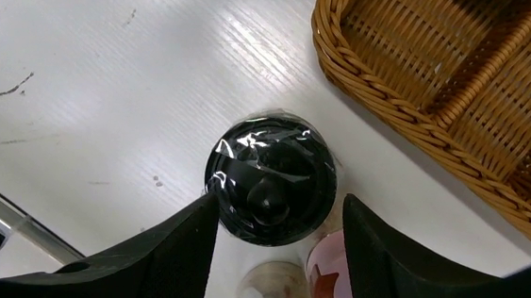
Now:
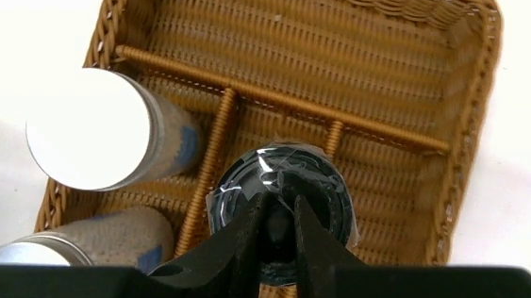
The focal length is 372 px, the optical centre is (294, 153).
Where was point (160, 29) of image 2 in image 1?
out of view
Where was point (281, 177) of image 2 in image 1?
moved
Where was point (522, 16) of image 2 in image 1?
out of view
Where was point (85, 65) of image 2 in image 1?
out of view
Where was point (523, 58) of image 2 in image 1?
out of view
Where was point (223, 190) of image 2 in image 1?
moved
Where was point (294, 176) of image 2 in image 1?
moved
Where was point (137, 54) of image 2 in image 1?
out of view
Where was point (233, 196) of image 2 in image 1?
moved
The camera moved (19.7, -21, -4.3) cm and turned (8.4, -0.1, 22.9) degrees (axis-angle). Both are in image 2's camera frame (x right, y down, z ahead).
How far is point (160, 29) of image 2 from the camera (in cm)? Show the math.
In image 1: out of view, so can't triangulate
Depth by eye: about 31.9 cm
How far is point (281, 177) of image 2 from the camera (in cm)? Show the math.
In image 1: it moved, so can't triangulate
Depth by eye: about 15.0 cm
